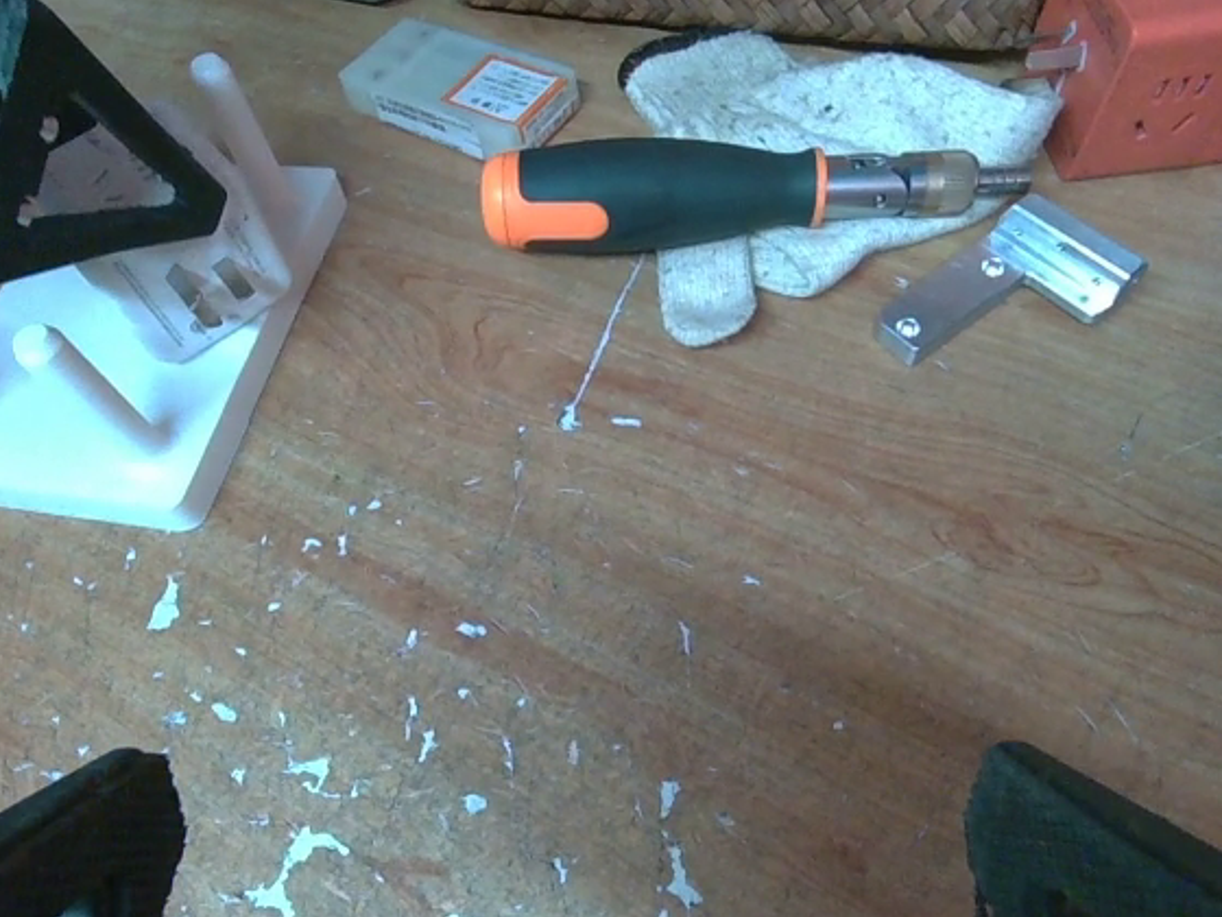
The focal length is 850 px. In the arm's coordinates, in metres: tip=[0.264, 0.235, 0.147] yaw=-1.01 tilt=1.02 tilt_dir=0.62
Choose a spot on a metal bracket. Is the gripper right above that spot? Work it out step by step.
Metal bracket: at (1039, 247)
Spot straight below the gripper: (633, 908)
Gap right in the picture ≈ 0.141 m
Gap up in the picture ≈ 0.195 m
Picture right, in the arm's axes = (cos(yaw), sin(yaw)) = (cos(-1.01), sin(-1.01)) = (0.532, -0.847)
Picture up, in the arm's axes = (-sin(yaw), cos(yaw)) = (0.847, 0.532)
Move = gap right · picture right + gap up · picture up = 0.141 · (0.532, -0.847) + 0.195 · (0.847, 0.532) = (0.240, -0.016) m
New position = tip + move = (0.264, 0.235) + (0.240, -0.016) = (0.504, 0.219) m
Length of the move = √(0.240² + (-0.016)²) = 0.241 m
Lined up (within 0.02 m)? 0.241 ≥ 0.02, so no
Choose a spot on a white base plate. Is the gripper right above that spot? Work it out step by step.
White base plate: at (36, 453)
Spot straight below the gripper: (633, 908)
Gap right in the picture ≈ -0.198 m
Gap up in the picture ≈ 0.137 m
Picture right, in the arm's axes = (cos(yaw), sin(yaw)) = (cos(-1.01), sin(-1.01)) = (0.532, -0.847)
Picture up, in the arm's axes = (-sin(yaw), cos(yaw)) = (0.847, 0.532)
Move = gap right · picture right + gap up · picture up = -0.198 · (0.532, -0.847) + 0.137 · (0.847, 0.532) = (0.011, 0.241) m
New position = tip + move = (0.264, 0.235) + (0.011, 0.241) = (0.275, 0.476) m
Length of the move = √(0.011² + 0.241²) = 0.241 m
Lined up (within 0.02 m)? 0.241 ≥ 0.02, so no
